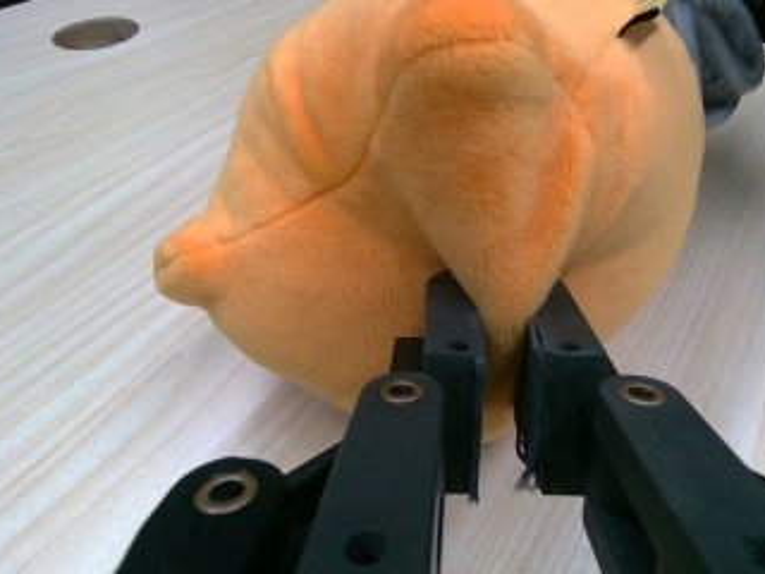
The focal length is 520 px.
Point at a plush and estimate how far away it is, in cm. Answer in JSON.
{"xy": [455, 154], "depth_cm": 9.1}
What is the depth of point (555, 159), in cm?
8.9
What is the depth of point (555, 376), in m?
0.077
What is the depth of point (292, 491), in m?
0.062
